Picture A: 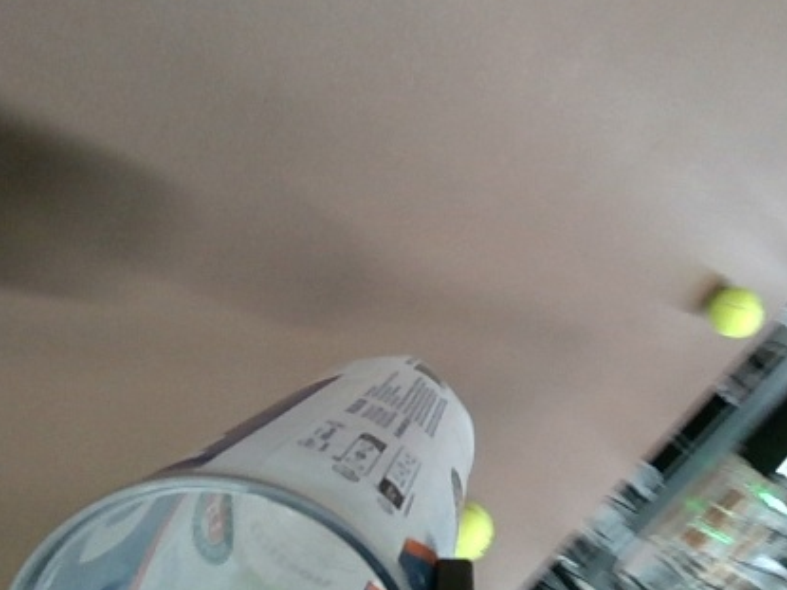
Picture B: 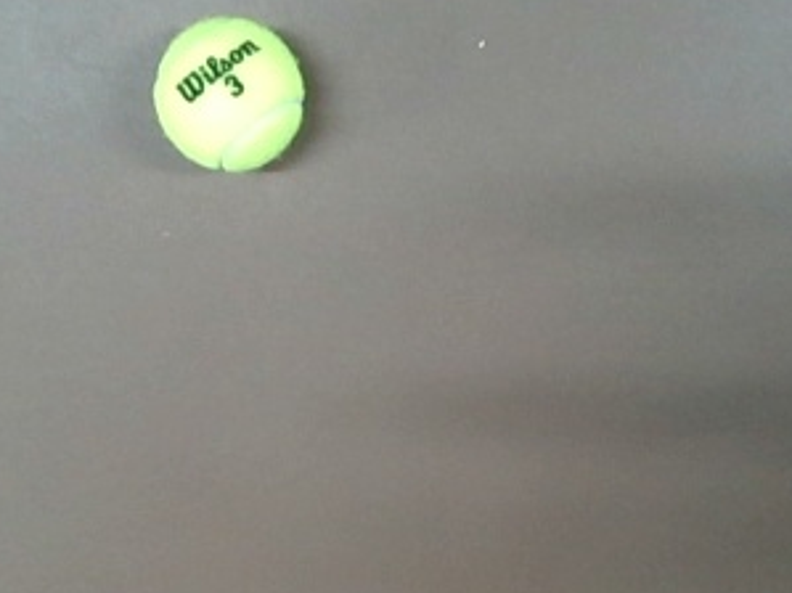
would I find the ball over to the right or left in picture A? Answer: right
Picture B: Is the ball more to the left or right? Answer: left
